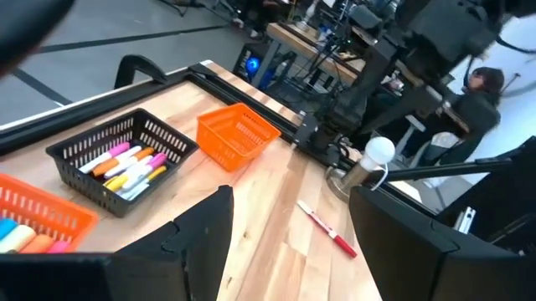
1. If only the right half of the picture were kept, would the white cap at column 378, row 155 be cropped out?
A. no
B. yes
A
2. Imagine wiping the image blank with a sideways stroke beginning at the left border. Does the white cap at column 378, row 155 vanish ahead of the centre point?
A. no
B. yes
A
